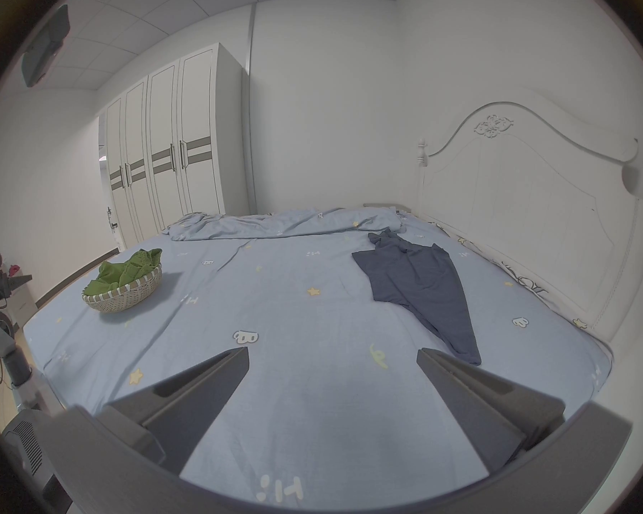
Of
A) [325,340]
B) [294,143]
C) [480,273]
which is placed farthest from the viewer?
[294,143]

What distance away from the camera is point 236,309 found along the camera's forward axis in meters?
0.400

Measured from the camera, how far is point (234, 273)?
56.1 cm

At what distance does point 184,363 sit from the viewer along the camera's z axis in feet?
0.834

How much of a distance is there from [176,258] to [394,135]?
2000mm

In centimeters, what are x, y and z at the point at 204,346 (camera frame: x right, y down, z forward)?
(-22.1, 16.6, 29.3)

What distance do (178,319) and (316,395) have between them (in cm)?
35.7

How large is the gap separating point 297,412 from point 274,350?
118mm

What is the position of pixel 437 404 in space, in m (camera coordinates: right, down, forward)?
(0.159, 0.204, 0.185)

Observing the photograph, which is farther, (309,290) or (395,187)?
(395,187)

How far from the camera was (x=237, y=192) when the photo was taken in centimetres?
159.4

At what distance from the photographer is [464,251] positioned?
2.173 feet

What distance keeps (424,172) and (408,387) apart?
134.5 cm

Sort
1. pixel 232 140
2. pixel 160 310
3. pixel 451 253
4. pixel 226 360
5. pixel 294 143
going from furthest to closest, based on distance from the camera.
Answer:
pixel 294 143, pixel 232 140, pixel 451 253, pixel 160 310, pixel 226 360

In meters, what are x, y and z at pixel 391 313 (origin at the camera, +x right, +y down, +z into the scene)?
(0.150, 0.121, 0.373)

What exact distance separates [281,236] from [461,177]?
3.142 feet

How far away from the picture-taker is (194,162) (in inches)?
49.12

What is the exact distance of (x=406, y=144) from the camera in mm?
1516

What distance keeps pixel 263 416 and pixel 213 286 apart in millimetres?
397

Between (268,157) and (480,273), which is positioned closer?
(480,273)

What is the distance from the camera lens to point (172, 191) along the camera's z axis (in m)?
1.341

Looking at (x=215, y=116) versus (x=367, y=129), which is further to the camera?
(x=367, y=129)

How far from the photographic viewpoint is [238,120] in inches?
57.09
